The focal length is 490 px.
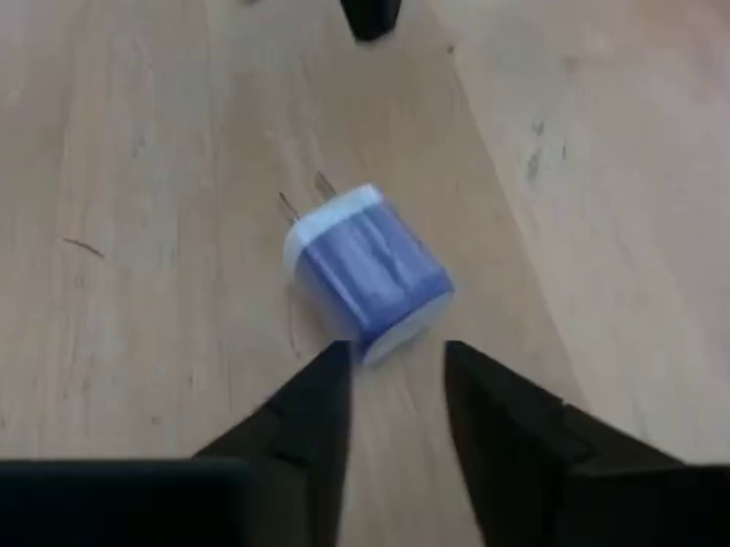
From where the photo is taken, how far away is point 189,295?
0.443 ft

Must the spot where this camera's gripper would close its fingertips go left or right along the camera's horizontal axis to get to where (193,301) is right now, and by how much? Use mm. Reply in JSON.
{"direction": "left", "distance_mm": 54}

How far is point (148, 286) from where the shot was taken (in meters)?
0.14

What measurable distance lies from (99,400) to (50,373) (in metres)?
0.01

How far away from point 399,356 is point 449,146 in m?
0.08

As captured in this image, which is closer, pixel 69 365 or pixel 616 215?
pixel 69 365

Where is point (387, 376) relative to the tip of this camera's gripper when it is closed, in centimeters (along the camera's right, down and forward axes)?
(-0.1, 0.8, 2.2)

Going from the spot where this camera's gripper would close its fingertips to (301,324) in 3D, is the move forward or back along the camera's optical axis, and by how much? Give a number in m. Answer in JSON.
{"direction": "forward", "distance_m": 0.026}

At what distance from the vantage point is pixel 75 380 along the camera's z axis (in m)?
0.12

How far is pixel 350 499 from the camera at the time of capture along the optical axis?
0.380ft

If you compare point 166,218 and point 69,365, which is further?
point 166,218

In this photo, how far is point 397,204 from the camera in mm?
159

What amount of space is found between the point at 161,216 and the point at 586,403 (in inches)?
5.21

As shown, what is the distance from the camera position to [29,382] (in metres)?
0.12

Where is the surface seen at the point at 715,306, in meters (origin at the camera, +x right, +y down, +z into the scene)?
(0.110, 0.010, 0.156)

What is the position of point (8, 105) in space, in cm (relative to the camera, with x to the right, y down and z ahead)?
(-11.8, -5.6, 15.8)

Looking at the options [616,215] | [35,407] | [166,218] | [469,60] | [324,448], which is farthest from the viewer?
[469,60]

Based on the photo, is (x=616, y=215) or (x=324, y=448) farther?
(x=616, y=215)

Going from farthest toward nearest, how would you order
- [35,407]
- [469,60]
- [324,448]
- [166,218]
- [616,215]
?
[469,60] → [616,215] → [166,218] → [35,407] → [324,448]

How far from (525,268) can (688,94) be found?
0.12 m

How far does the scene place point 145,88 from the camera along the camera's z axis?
16.9 cm

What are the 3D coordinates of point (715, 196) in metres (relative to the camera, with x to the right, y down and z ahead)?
(0.125, -0.028, 0.179)

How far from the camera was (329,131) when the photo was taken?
0.560 ft

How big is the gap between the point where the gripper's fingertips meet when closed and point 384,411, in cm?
2.4

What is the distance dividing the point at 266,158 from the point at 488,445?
4.61 inches

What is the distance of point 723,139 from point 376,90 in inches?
5.38

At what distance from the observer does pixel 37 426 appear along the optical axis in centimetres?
11.4
